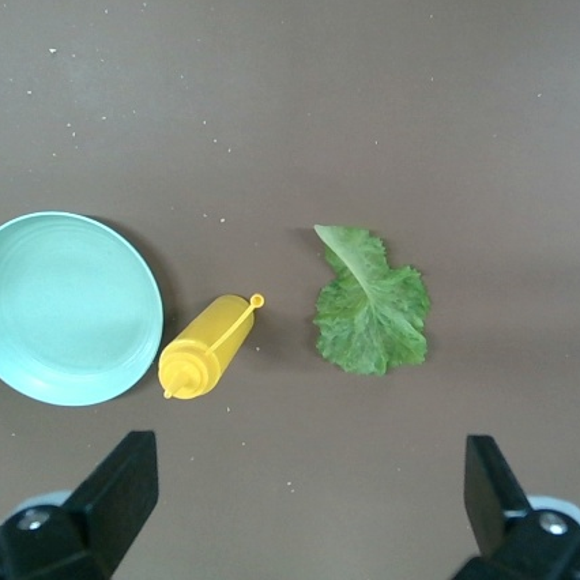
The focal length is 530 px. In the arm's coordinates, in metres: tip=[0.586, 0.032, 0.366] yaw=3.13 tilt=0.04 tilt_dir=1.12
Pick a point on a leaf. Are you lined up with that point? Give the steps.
Leaf: at (372, 311)
Going straight down, the gripper lands at: (342, 260)
Gap right in the picture ≈ 0.029 m
Gap up in the picture ≈ -0.050 m
Picture right, in the arm's axes = (cos(yaw), sin(yaw)) = (cos(3.13), sin(3.13)) = (-1.000, 0.012)
Picture up, in the arm's axes = (-sin(yaw), cos(yaw)) = (-0.012, -1.000)
Move = gap right × picture right + gap up × picture up = 0.029 × (-1.000, 0.012) + (-0.050) × (-0.012, -1.000) = (-0.028, 0.050) m
Target = tip + move = (0.586, 0.032) + (-0.028, 0.050) = (0.558, 0.082) m
Length of the move = √((-0.028)² + 0.050²) = 0.057 m
Lined up (within 0.02 m)? 0.057 ≥ 0.02, so no
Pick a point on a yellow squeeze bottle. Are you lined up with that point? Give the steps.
Yellow squeeze bottle: at (200, 354)
Going straight down, the gripper lands at: (342, 260)
Gap right in the picture ≈ -0.103 m
Gap up in the picture ≈ -0.046 m
Picture right, in the arm's axes = (cos(yaw), sin(yaw)) = (cos(3.13), sin(3.13)) = (-1.000, 0.012)
Picture up, in the arm's axes = (-sin(yaw), cos(yaw)) = (-0.012, -1.000)
Move = gap right × picture right + gap up × picture up = -0.103 × (-1.000, 0.012) + (-0.046) × (-0.012, -1.000) = (0.104, 0.045) m
Target = tip + move = (0.586, 0.032) + (0.104, 0.045) = (0.690, 0.077) m
Length of the move = √(0.104² + 0.045²) = 0.113 m
Lined up (within 0.02 m)? 0.113 ≥ 0.02, so no
